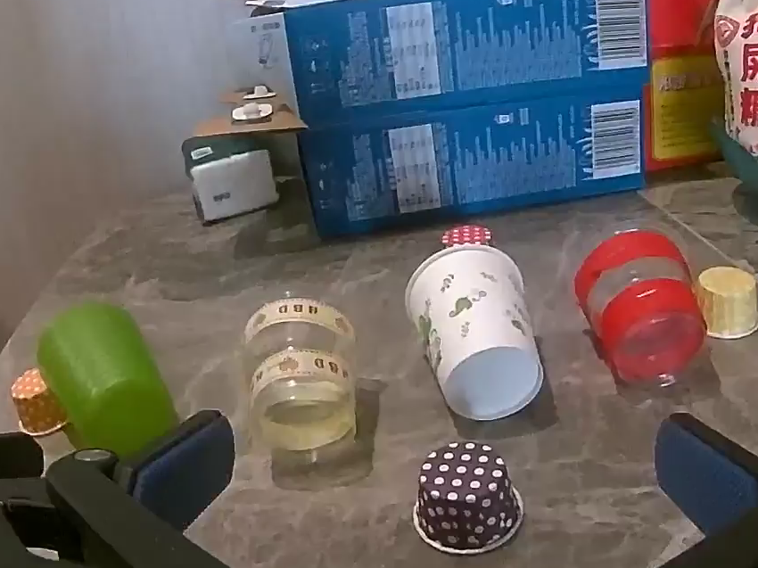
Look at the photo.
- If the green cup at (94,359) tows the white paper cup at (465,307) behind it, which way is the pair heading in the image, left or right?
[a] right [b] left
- b
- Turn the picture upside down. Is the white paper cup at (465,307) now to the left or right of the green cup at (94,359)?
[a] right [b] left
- b
